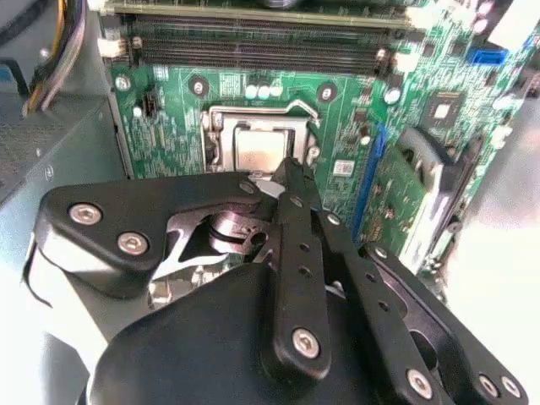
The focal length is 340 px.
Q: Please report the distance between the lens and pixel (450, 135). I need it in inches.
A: I'd say 8.4in.
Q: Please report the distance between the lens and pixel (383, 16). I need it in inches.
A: I'd say 5.7in.
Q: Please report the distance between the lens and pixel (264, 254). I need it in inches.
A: I'd say 4.0in.
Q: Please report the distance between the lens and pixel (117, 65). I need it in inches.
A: I'd say 7.3in.
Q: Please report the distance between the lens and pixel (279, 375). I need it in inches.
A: I'd say 2.4in.
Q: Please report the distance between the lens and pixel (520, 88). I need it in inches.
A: I'd say 7.6in.
